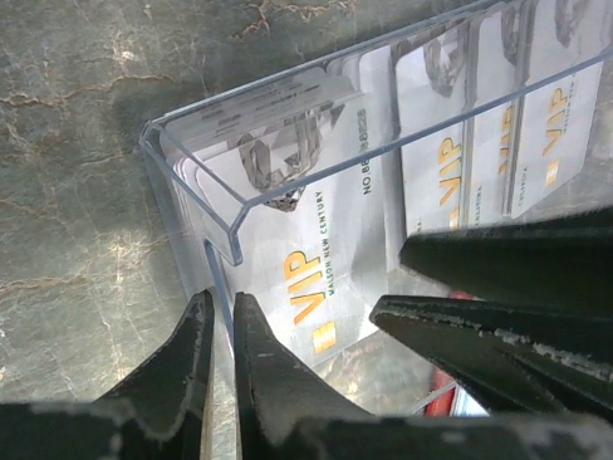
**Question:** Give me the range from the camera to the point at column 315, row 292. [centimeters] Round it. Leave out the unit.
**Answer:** 17

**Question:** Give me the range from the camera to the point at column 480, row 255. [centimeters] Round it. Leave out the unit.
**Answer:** 16

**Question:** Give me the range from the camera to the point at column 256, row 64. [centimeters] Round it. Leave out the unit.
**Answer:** 16

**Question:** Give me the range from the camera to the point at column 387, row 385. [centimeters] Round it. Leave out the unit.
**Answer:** 28

